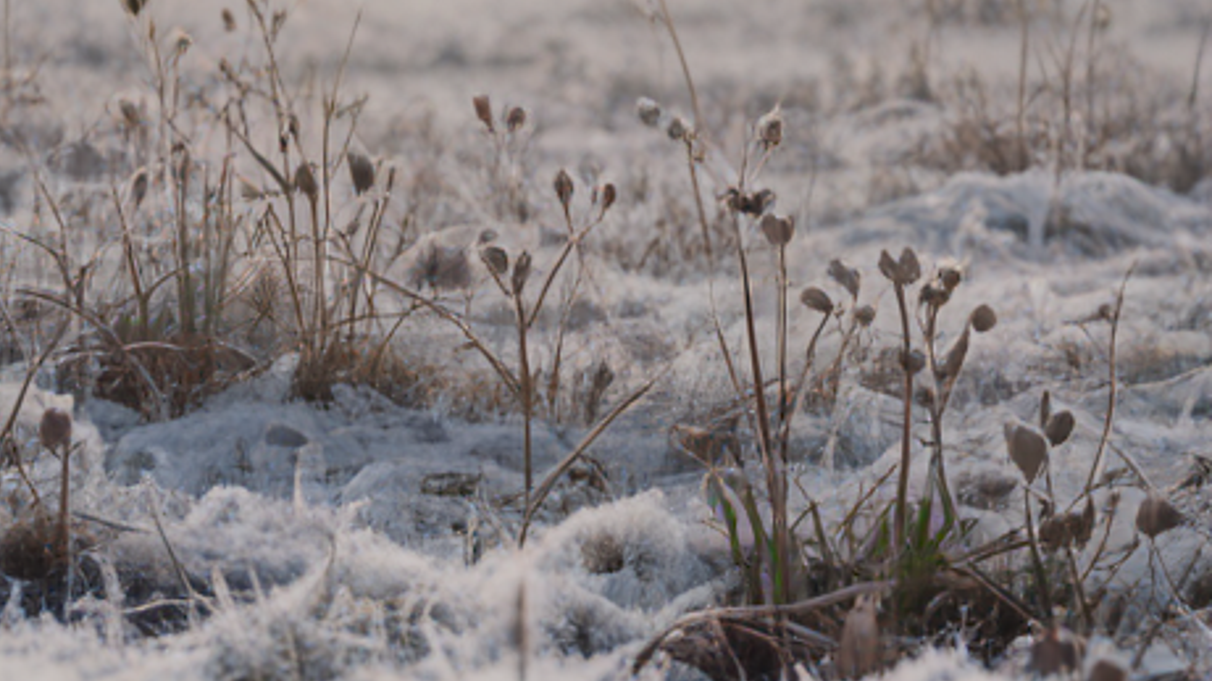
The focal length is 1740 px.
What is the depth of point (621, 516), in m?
0.69
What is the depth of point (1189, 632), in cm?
61.8
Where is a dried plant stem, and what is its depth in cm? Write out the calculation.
Location: (766, 445)
Endpoints: (737, 219), (784, 600)
Size in pixels = √((784 − 737)² + (600 − 219)²) = 384 px
Actual size ≈ 13.4 cm
Distance from the camera = focal length × actual size ÷ size in pixels = 1740 × 13.4 ÷ 384 = 60.7 cm
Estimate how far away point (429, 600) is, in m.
0.61
